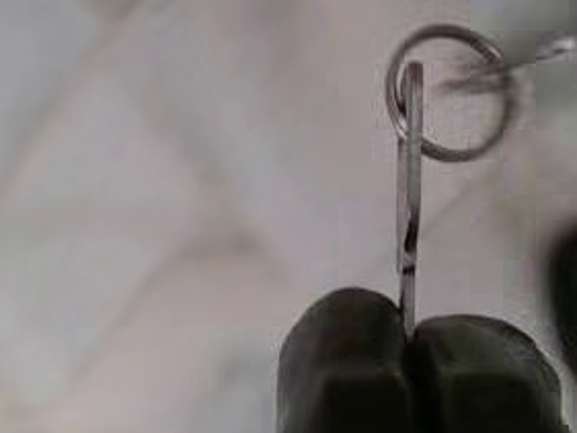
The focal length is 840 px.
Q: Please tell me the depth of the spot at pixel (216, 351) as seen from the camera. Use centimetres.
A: 68.5 centimetres.
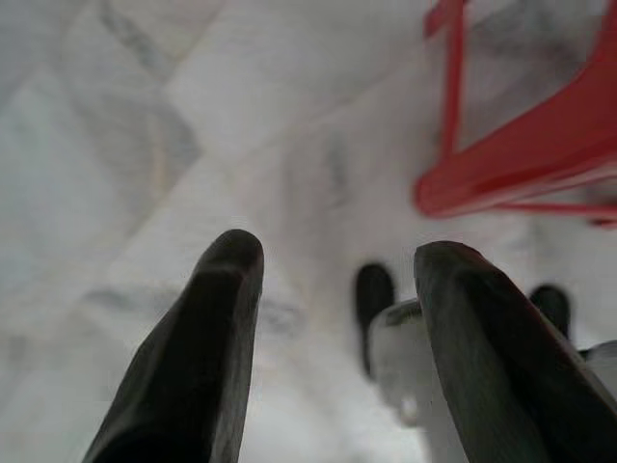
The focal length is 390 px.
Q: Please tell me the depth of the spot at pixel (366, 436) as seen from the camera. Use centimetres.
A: 65.5 centimetres.
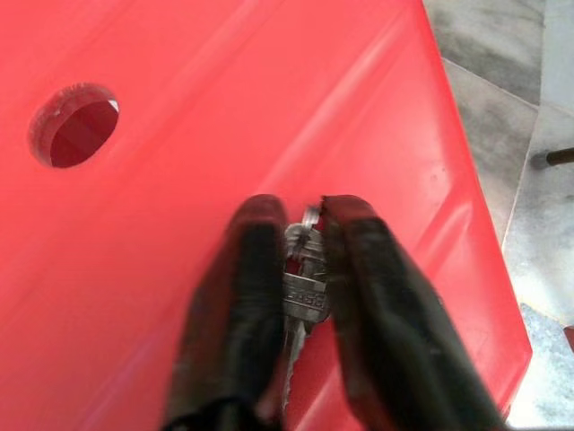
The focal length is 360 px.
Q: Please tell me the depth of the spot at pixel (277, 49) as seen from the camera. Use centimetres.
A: 12.0 centimetres.
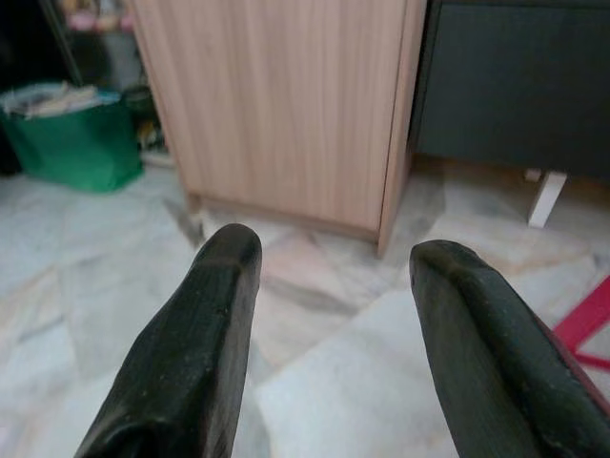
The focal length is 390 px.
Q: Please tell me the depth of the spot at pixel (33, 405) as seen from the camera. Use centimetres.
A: 71.8 centimetres.
